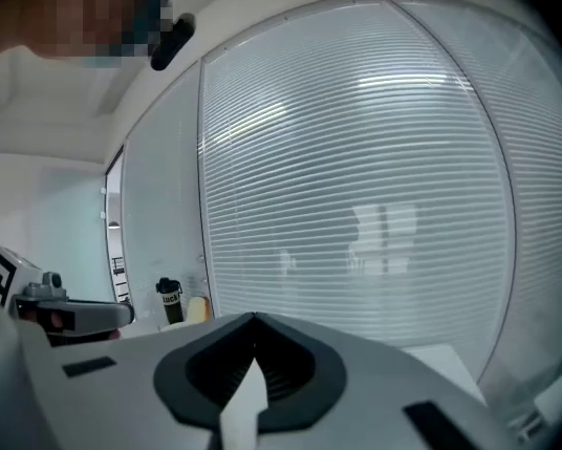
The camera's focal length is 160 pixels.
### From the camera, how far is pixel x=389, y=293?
0.386 meters.

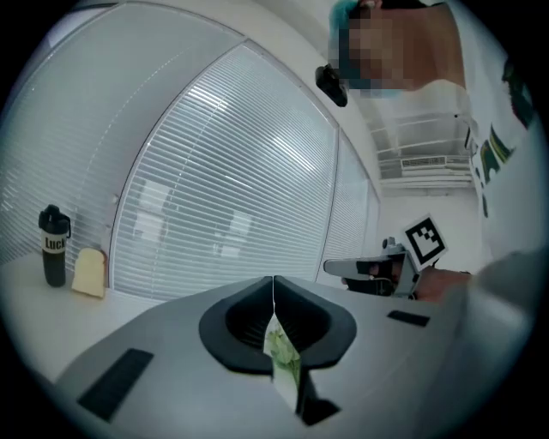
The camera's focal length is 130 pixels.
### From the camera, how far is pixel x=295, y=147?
0.706 meters.

